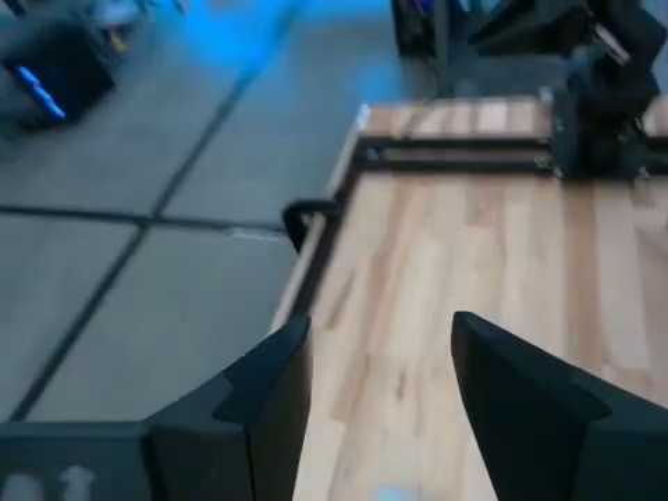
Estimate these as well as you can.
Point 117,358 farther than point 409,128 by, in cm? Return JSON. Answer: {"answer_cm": 92}
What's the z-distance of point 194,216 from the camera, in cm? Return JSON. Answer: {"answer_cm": 213}
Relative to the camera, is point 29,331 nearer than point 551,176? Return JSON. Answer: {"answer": false}
